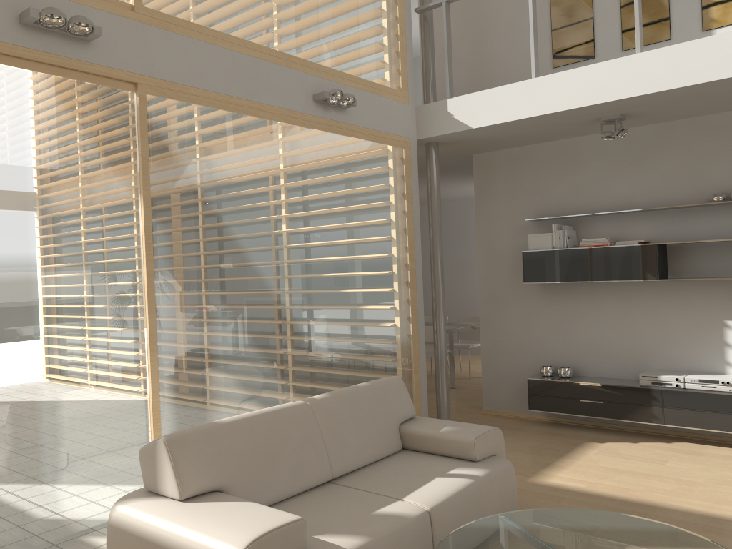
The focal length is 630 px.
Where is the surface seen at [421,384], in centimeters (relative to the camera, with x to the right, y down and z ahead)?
(50, 98, 568)

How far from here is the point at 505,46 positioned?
6348 millimetres

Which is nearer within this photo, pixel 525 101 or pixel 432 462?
pixel 432 462

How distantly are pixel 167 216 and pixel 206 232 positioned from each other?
11.2 inches

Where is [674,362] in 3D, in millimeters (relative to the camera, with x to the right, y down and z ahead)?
(2650, 759, 5447)

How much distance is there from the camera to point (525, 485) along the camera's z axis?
4.40 m

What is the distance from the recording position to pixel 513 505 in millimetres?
3606

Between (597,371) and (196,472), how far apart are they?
423 centimetres

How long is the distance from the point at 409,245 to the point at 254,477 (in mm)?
3028

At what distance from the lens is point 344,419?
355 centimetres

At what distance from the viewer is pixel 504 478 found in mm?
3529

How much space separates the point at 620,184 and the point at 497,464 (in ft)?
10.6

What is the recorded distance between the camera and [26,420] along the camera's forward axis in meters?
3.09

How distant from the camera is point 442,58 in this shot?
268 inches

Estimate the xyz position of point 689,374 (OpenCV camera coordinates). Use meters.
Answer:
(2.71, 0.84, 5.32)

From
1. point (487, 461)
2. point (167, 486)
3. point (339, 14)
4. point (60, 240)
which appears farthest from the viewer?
point (339, 14)

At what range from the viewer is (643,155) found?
5.55 meters

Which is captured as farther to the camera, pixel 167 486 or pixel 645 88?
pixel 645 88

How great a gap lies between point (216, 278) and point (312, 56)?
187 cm

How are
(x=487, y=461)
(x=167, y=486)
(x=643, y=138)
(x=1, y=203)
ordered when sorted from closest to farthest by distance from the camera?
(x=167, y=486), (x=1, y=203), (x=487, y=461), (x=643, y=138)

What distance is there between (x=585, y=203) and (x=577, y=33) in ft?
5.15

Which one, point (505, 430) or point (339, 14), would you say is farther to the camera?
point (505, 430)

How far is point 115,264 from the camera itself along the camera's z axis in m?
3.47
